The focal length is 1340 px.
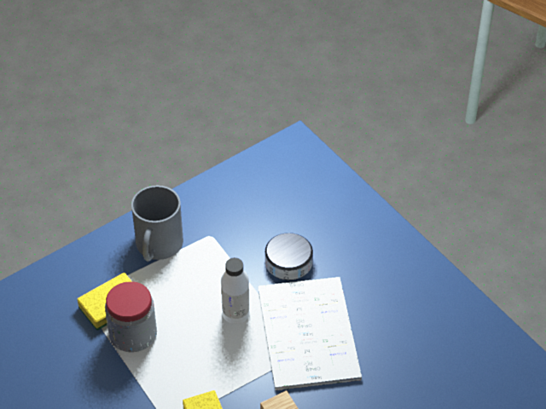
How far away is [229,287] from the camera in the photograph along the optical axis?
2209 mm

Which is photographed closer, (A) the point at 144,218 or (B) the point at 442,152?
(A) the point at 144,218

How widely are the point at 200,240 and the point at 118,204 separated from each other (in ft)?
3.455

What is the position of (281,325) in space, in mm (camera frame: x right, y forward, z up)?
(14, 2268, -205)

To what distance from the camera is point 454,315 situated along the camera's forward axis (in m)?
2.293

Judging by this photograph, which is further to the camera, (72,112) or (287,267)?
(72,112)

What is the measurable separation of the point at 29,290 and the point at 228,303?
36.1cm

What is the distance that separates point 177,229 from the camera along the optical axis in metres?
2.339

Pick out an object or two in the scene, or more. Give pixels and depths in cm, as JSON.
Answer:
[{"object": "jar", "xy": [130, 316], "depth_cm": 216.7}, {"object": "bottle", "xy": [235, 292], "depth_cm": 221.4}]

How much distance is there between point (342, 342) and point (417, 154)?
53.82 inches

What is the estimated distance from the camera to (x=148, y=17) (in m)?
3.893

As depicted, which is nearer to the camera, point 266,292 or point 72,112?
point 266,292

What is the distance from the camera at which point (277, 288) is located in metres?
2.319

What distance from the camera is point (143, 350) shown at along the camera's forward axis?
7.362 ft

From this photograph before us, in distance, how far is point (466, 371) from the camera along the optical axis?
2218 millimetres

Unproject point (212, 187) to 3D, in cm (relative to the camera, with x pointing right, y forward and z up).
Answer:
(-11.4, 248.8, 3.3)

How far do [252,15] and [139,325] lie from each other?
6.160ft

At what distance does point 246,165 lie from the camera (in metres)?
2.523
